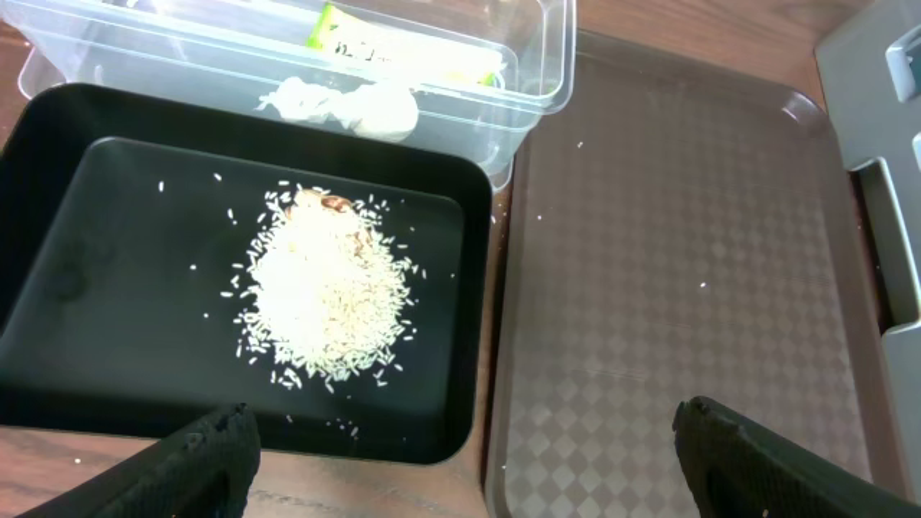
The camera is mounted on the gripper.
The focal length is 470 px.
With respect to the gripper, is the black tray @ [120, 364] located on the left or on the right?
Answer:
left
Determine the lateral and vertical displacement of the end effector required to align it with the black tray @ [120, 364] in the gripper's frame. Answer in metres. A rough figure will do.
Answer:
left by 0.19 metres, down by 0.10 metres
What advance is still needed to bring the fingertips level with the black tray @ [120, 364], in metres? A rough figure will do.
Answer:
0.14 metres
